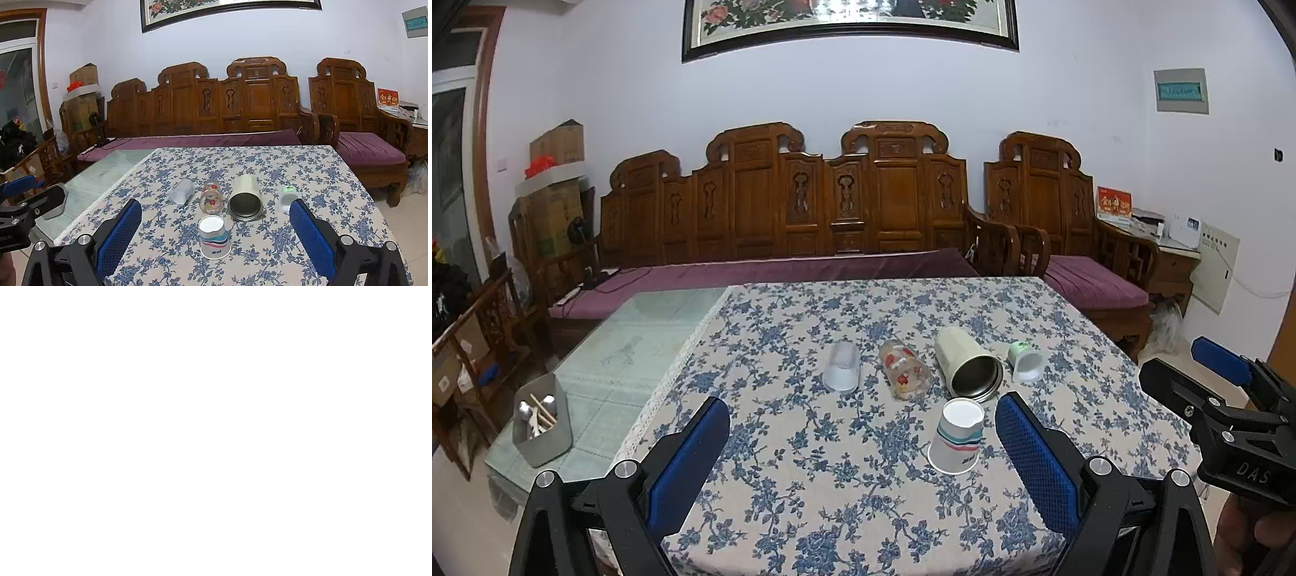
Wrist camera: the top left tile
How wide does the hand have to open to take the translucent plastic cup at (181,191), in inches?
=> I'd put it at 2.4 in.
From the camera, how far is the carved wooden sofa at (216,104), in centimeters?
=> The camera is 162.6 cm from the carved wooden sofa at (216,104).
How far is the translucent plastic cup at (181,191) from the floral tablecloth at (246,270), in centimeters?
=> Looks like 31.7 cm.
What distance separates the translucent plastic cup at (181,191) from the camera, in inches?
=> Roughly 21.9 in from the viewpoint.
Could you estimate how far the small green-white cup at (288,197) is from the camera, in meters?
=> About 0.462 m.
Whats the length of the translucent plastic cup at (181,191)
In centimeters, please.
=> It's 9.3 cm long.
